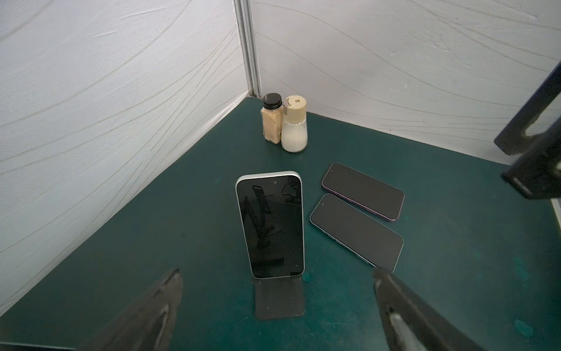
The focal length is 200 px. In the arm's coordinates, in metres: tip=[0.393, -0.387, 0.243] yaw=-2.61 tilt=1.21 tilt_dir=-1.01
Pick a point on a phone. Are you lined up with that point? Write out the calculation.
Phone: pixel (369, 193)
Going straight down, the gripper lands at: (287, 333)
Offset right in the image ≈ 0.168 m
Offset up in the image ≈ 0.199 m
Image right, in the arm's axes = (cos(yaw), sin(yaw)) = (cos(-2.61), sin(-2.61)) = (-0.862, -0.507)
Image up, in the arm's axes = (-sin(yaw), cos(yaw)) = (0.507, -0.862)
Move = offset right · image right + offset up · image up = 0.168 · (-0.862, -0.507) + 0.199 · (0.507, -0.862) = (-0.044, -0.257) m
New position = tip + move = (0.393, -0.387) + (-0.044, -0.257) = (0.349, -0.644) m
Length of the move = √((-0.044)² + (-0.257)²) = 0.261 m
Lined up (within 0.02 m)? 0.261 ≥ 0.02, so no
